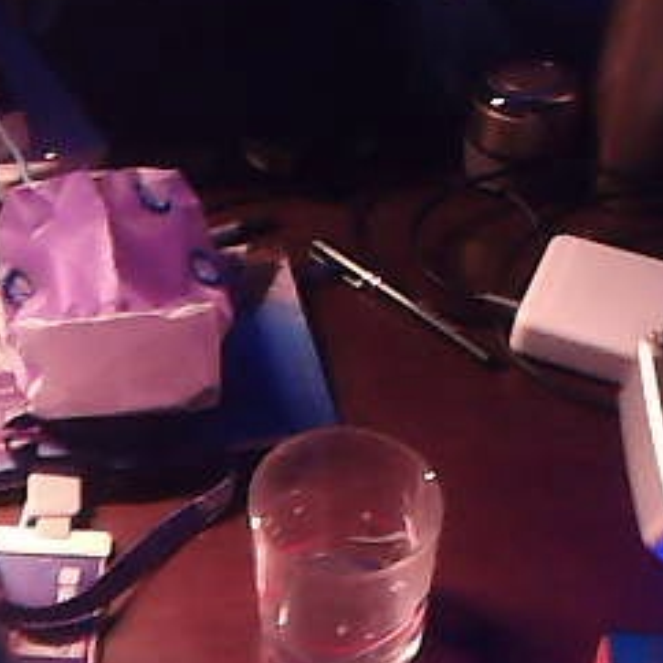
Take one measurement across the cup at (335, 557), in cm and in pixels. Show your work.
Real size ≈ 7.1 cm
Opposite edges: (256, 557), (434, 557)
Size in the image = 434 - 256 = 178 px
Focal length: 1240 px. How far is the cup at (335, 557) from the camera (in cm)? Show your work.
Distance from the camera = focal length · real size / size in the image = 1240 · 7.1 / 178 = 49.5 cm
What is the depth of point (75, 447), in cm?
63.0
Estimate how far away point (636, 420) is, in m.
0.358
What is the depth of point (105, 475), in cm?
62.7
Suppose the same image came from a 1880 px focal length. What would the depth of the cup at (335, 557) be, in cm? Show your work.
Distance from the camera = focal length · real size / size in the image = 1880 · 7.1 / 178 = 75.0 cm
